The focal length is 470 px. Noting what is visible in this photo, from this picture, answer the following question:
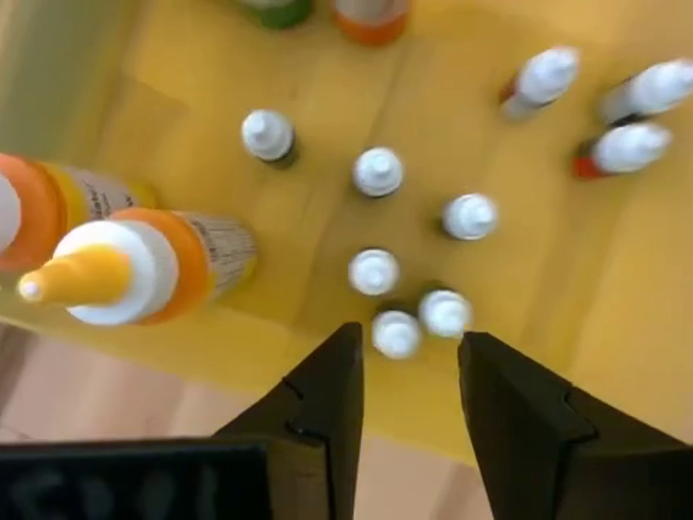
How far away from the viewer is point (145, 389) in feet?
0.726

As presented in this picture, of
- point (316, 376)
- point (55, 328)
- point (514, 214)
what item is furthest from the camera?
point (514, 214)

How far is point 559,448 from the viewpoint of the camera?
59 millimetres

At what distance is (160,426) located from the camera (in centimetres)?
22.2

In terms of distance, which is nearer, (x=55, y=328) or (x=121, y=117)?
(x=55, y=328)

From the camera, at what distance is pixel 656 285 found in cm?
20.6

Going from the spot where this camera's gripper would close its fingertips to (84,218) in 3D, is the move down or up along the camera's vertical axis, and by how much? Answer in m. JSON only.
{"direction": "up", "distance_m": 0.033}

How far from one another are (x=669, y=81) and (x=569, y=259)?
3.16 inches

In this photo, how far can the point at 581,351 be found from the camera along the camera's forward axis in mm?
210

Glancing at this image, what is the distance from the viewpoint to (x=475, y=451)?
3.53 inches

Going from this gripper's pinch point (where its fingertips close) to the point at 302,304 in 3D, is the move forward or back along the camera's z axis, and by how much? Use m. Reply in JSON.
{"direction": "forward", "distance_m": 0.106}

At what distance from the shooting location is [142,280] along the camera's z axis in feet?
0.389

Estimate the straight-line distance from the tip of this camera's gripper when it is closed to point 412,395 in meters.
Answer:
0.115

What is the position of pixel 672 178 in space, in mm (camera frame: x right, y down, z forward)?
(148, -37, 203)

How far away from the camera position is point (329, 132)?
20.9cm

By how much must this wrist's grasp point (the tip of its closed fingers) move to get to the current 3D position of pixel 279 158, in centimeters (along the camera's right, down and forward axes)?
(-4.3, -6.0, 7.7)

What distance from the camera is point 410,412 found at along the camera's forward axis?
21.5 cm

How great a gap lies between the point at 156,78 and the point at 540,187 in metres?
0.178

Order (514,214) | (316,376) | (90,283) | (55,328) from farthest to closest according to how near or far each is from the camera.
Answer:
(514,214) > (55,328) > (90,283) > (316,376)

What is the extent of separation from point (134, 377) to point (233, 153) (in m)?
0.113

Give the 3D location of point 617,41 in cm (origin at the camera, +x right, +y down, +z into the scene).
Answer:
(12.1, -9.7, 20.0)

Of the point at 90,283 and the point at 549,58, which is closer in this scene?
the point at 90,283

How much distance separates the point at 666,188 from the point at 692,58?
5.9cm

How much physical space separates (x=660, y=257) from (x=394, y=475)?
0.160 m

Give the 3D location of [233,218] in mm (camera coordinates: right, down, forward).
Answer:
(-50, -18, 213)

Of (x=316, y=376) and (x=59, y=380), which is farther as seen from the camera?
(x=59, y=380)

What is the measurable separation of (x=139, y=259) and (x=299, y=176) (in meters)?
0.105
